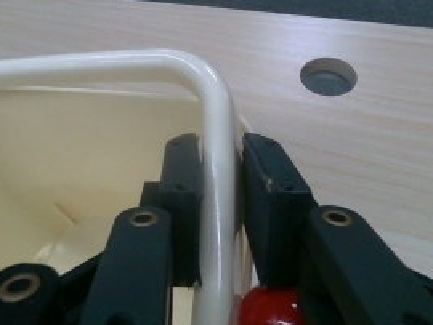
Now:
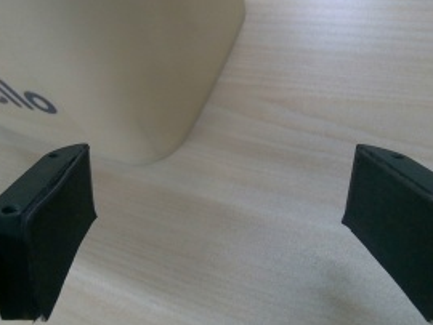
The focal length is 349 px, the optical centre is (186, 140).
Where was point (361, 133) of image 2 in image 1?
out of view
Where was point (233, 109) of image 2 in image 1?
out of view
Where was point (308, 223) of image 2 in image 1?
out of view
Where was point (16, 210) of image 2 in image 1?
on the gripper
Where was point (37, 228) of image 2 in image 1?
on the gripper
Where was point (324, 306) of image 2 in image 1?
out of view
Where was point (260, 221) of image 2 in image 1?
out of view
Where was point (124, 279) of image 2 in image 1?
out of view
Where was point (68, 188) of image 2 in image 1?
on the gripper
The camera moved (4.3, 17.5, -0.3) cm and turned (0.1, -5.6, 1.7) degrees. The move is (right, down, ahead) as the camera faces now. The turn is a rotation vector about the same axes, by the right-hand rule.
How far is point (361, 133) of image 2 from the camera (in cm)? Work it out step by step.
Same point in image 1: out of view, so can't triangulate
Depth by eye: about 15.8 cm
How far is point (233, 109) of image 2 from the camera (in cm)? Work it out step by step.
Same point in image 1: out of view, so can't triangulate
Depth by eye: about 18.5 cm
